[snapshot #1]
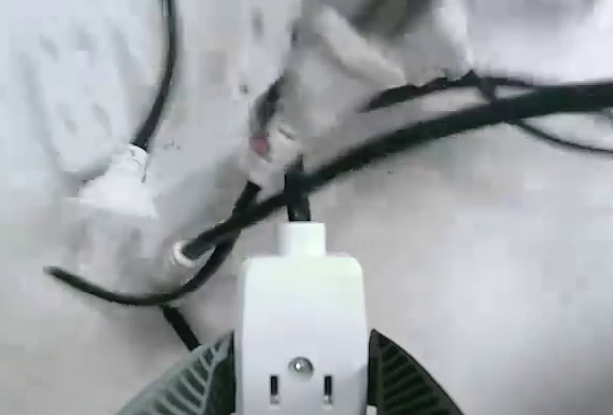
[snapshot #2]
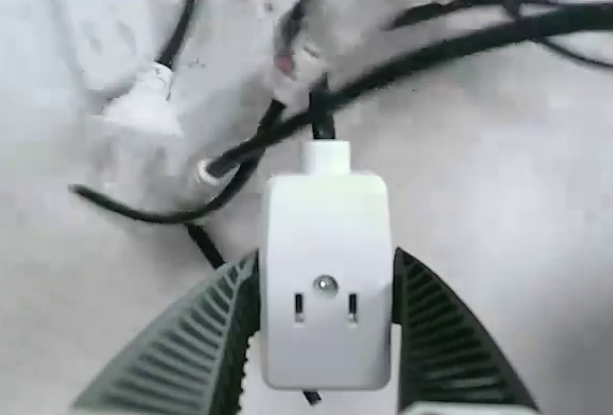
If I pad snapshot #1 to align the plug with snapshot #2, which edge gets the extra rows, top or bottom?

bottom

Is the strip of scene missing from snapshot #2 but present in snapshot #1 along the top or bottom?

top

